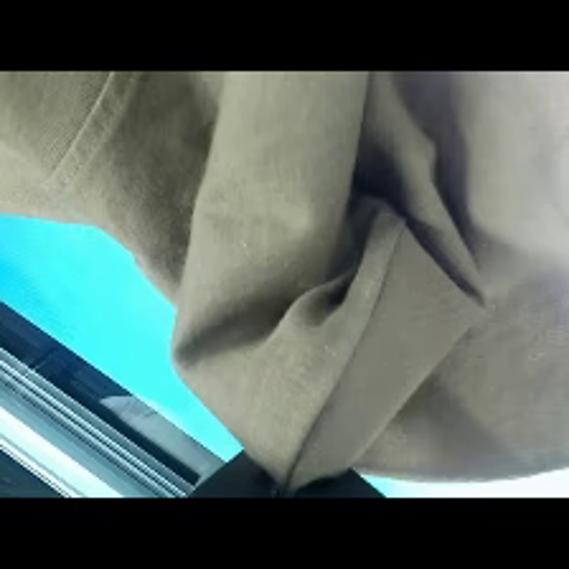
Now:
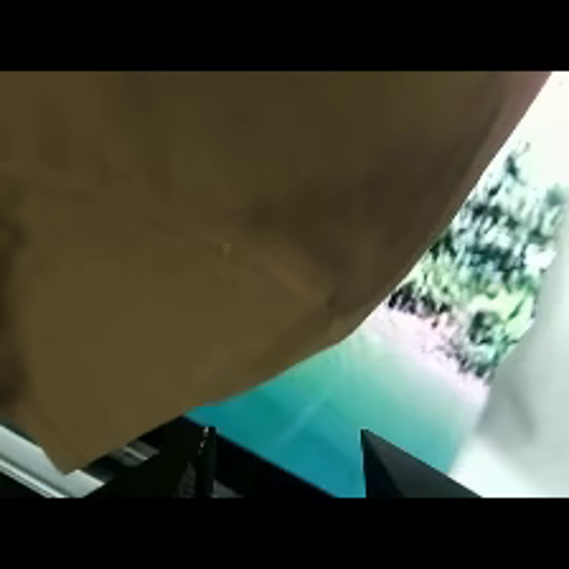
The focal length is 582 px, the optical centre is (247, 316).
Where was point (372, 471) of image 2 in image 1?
on the gripper
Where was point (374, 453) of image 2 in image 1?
on the gripper
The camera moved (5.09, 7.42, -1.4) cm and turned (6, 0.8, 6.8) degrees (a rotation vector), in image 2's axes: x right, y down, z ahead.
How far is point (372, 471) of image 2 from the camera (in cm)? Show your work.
Same point in image 1: it moves with the camera, so can't triangulate
Depth ≈ 14.7 cm
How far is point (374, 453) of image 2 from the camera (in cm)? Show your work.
Same point in image 1: it moves with the camera, so can't triangulate
Depth ≈ 14.3 cm
